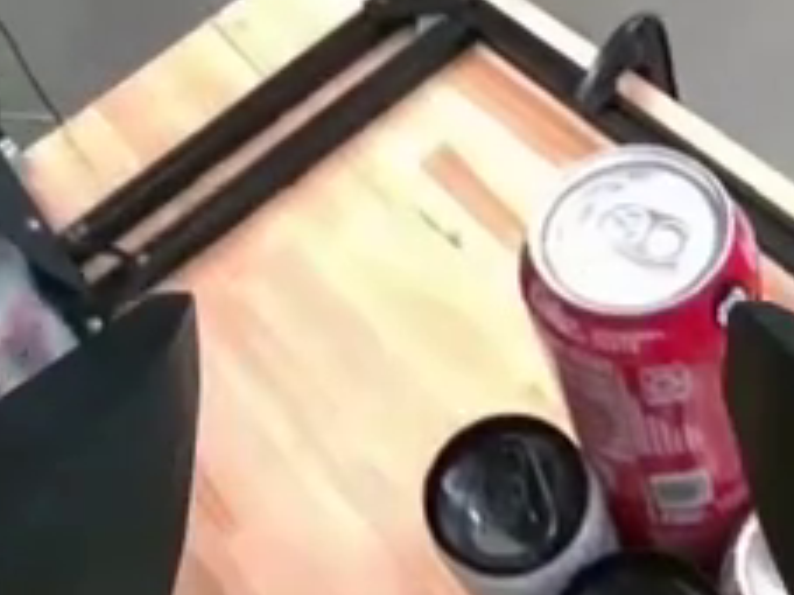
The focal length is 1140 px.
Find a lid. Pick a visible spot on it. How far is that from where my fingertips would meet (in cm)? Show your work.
Where the fingertips would meet: at (495, 340), depth ≈ 10.9 cm
Lid: at (508, 477), depth ≈ 36.3 cm
Ahead = object depth − fingertip depth = 36.3 − 10.9 = 25.4 cm
Right of the fingertips ≈ 2.9 cm
Down from the fingertips ≈ 8.8 cm
Total distance = √(ahead² + right² + down²) = √(25.4² + 2.9² + 8.8²) = 27.0 cm
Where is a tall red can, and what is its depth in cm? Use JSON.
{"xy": [638, 267], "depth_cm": 29.2}
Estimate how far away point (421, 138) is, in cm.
73.3
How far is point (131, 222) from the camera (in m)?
0.744
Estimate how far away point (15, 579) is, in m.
0.062
